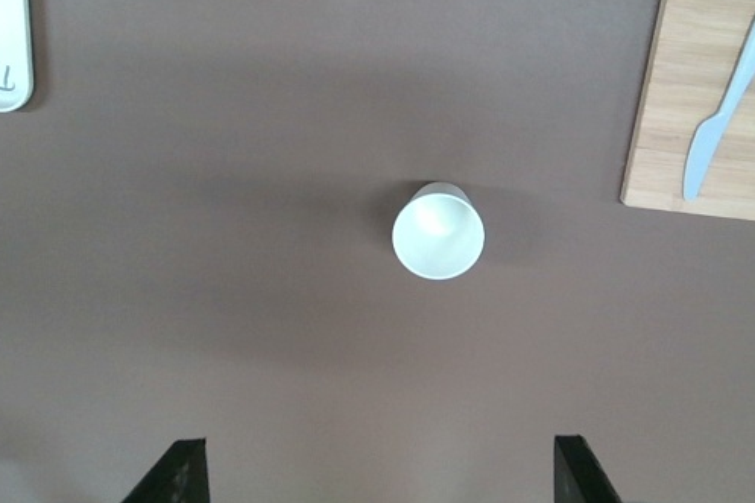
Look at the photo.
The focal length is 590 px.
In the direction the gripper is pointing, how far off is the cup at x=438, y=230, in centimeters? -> 39.8 centimeters
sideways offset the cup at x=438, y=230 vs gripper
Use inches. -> Right: 1.3 inches
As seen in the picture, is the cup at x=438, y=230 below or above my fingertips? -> Above
